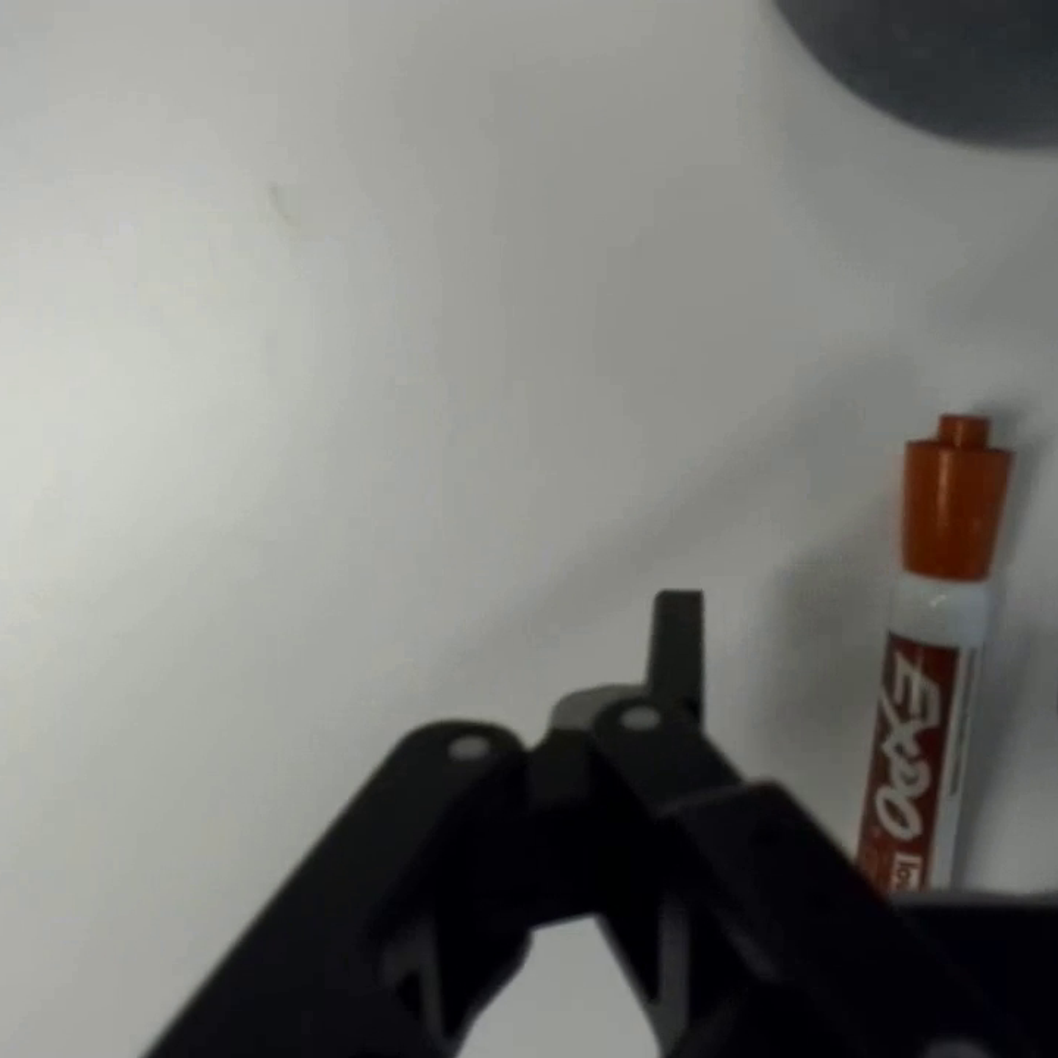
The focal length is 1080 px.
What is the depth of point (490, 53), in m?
0.190
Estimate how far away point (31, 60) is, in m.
0.191
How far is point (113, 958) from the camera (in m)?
0.217
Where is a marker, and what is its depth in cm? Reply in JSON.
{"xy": [935, 634], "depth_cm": 19.1}
